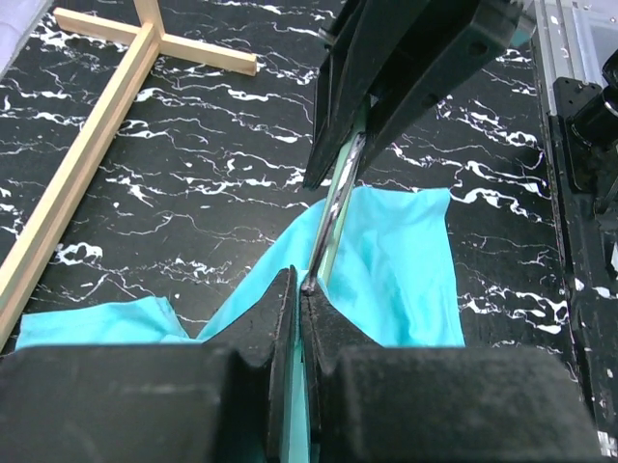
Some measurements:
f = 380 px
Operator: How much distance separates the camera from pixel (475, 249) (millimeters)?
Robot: 429 mm, roughly.
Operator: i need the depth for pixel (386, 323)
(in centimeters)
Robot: 34.9 cm or so.
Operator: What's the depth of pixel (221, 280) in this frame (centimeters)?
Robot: About 38.5 cm.
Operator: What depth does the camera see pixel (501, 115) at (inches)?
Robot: The depth is 20.5 in.
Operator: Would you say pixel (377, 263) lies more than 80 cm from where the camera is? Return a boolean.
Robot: False
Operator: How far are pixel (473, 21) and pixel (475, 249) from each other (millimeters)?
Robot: Straight line: 320 mm.
